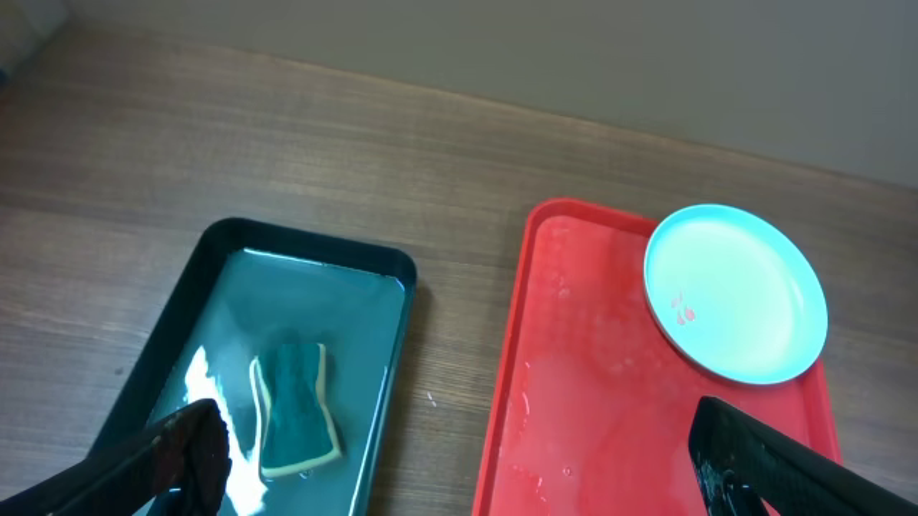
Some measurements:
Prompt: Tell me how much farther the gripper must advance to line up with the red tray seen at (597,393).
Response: 9.5 inches

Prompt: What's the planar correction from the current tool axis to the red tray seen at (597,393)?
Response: Right 4.7 inches, then down 8.3 inches

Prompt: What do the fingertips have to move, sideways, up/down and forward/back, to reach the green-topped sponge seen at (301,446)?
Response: Left 4.4 inches, then down 7.5 inches, then forward 6.5 inches

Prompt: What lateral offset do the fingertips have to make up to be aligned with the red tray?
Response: Right 4.7 inches

